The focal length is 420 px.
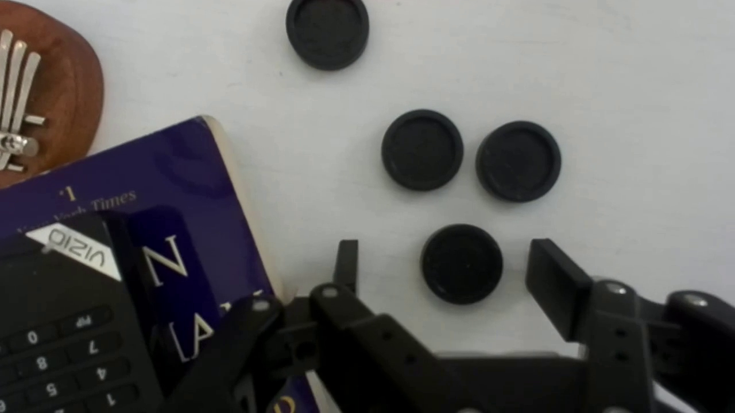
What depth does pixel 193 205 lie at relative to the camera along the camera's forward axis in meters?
0.14

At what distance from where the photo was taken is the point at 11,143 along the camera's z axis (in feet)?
0.45

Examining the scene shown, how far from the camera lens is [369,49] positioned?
163mm

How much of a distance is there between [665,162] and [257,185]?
160 millimetres

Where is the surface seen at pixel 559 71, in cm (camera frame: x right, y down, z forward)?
(7.4, -5.4, 16.5)

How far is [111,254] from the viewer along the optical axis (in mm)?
112

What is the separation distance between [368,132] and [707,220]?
13.8cm

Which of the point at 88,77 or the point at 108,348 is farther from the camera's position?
the point at 88,77

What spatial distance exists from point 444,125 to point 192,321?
0.11 metres

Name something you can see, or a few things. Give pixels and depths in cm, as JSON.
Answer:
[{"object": "dark purple book", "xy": [178, 166], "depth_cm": 13.5}, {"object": "brown thumb piano", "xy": [74, 103], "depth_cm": 14.8}, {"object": "black VIZIO remote", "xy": [62, 304], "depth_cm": 11.1}]

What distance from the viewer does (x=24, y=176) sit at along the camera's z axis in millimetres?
145

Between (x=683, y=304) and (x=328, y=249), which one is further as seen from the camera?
(x=328, y=249)

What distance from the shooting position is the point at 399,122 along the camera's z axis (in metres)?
0.16

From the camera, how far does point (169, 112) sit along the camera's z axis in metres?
0.16

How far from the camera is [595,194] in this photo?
16.6 centimetres

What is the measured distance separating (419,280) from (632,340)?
0.08 meters

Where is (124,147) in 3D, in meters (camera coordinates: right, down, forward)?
(-0.078, -0.020, 0.135)

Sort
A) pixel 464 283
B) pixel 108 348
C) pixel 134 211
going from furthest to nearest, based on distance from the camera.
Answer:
pixel 464 283 > pixel 134 211 > pixel 108 348
